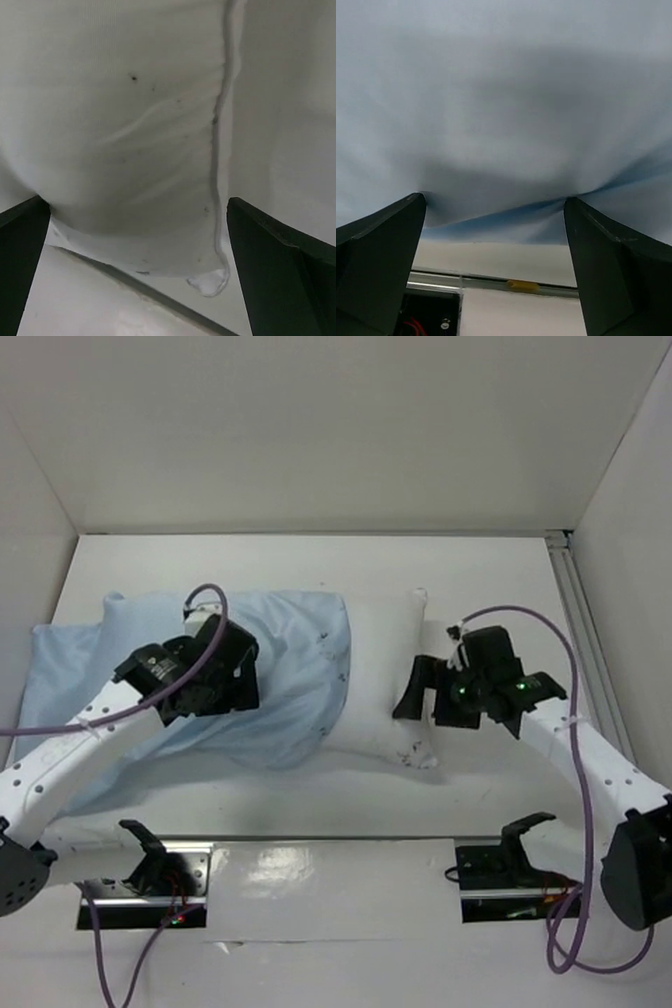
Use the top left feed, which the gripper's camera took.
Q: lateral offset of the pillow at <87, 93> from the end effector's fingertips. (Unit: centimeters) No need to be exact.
2 centimeters to the left

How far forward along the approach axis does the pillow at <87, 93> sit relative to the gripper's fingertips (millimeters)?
16 millimeters

